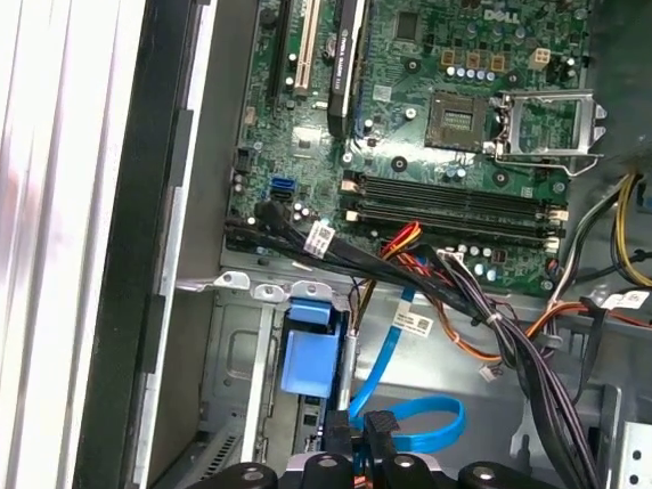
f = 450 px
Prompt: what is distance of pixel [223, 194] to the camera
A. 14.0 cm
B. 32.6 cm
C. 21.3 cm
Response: B

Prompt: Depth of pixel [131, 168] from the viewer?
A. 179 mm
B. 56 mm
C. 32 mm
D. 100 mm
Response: A

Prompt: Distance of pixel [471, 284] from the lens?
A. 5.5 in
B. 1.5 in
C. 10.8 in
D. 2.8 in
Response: C

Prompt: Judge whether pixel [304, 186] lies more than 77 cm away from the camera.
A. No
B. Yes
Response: A

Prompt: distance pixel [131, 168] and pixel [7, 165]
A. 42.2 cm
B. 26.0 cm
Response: B

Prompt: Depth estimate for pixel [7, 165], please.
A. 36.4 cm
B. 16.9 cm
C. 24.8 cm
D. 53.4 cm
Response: A

